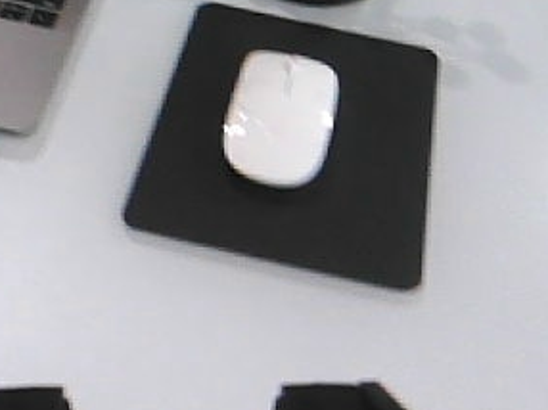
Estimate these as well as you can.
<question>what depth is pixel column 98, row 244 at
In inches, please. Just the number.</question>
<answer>19.3</answer>
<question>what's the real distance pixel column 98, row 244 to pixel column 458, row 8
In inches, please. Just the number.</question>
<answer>13.2</answer>
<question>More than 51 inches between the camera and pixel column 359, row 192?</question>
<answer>No</answer>
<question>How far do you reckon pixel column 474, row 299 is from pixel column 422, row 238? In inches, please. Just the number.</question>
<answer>1.7</answer>
